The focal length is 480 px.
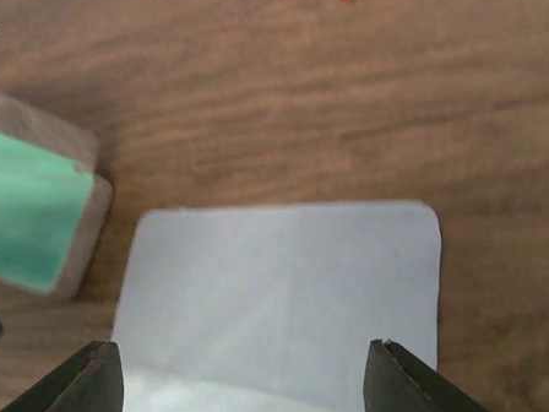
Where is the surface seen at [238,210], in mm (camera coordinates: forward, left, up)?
(210, 16, -2)

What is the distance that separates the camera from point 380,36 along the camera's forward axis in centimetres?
20.9

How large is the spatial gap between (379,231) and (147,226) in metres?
0.112

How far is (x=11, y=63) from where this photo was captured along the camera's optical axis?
34.8 centimetres

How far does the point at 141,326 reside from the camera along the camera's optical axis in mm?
211

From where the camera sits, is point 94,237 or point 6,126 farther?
point 94,237

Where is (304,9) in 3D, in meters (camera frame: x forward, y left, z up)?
(0.234, -0.014, 0.096)

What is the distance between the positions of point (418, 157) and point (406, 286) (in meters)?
0.048

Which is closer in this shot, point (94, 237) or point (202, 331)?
point (202, 331)

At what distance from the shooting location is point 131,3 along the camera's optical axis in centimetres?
30.3

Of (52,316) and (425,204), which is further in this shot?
(52,316)

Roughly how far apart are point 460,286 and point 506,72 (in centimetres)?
8.0

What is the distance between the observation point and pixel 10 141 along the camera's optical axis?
0.669ft

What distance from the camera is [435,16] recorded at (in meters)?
0.200

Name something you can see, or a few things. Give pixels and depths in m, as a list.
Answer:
- blue cloth [275, 297]: 0.189 m

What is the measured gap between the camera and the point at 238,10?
0.834 ft

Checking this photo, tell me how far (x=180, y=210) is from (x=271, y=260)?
0.056 meters

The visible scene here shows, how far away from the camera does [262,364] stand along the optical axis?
18.1cm
